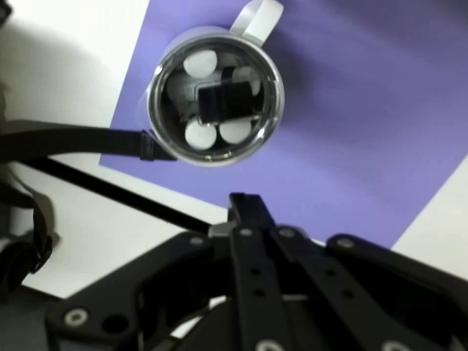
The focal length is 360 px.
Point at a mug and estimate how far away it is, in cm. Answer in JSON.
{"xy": [235, 43], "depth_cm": 21.2}
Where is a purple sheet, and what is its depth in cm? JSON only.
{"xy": [382, 61], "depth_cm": 30.7}
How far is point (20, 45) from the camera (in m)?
0.306
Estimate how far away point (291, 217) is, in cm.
38.0
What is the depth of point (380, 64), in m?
0.308
